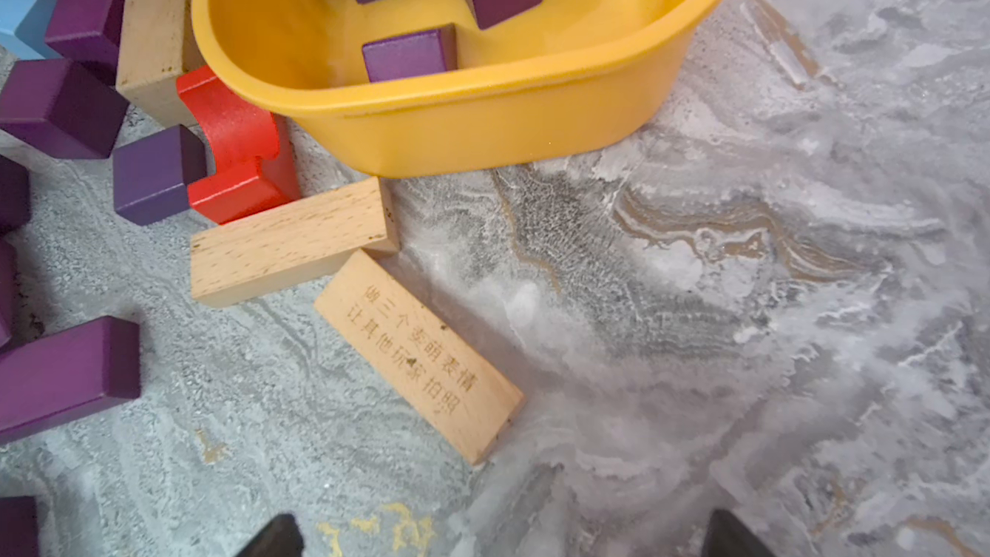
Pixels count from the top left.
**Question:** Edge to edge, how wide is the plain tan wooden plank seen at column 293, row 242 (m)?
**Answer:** 0.027

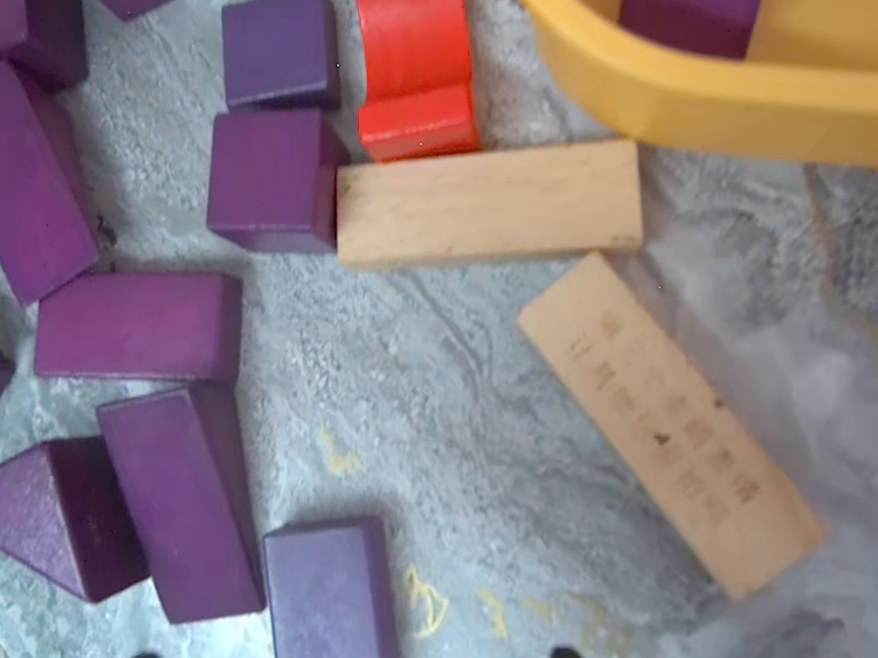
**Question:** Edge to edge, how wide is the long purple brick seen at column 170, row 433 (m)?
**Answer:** 0.032

